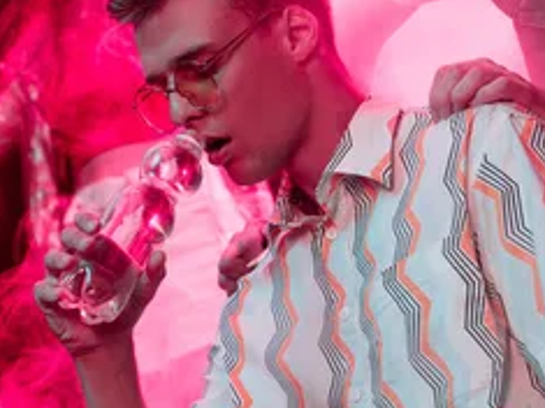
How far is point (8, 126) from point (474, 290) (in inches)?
74.5

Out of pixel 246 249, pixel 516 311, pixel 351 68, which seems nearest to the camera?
pixel 516 311

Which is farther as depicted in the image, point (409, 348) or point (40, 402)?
point (40, 402)

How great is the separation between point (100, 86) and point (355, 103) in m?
1.40

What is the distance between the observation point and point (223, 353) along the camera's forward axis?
1.78m

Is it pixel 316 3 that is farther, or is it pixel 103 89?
pixel 103 89

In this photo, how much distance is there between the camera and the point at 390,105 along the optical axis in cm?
175

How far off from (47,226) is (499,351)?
1821 millimetres

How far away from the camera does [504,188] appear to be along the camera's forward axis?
1532 mm

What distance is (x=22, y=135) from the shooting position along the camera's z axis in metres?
3.21

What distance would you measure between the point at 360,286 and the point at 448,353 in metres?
0.17

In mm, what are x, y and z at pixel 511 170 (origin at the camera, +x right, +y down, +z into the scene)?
(261, -37, 1537)

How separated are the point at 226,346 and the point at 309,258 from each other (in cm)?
16

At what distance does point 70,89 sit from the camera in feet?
10.3

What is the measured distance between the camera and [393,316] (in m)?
1.58

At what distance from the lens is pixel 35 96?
3.20 meters

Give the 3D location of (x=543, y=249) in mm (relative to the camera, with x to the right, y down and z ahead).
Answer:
(282, 47, 1462)

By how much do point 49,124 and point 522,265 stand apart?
1875 millimetres

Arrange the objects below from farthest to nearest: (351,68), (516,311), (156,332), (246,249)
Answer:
(156,332)
(351,68)
(246,249)
(516,311)

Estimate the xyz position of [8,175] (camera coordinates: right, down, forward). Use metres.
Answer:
(-0.58, -0.06, 3.22)

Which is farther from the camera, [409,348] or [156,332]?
[156,332]

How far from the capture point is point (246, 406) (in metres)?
1.72

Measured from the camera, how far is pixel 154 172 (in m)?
1.68
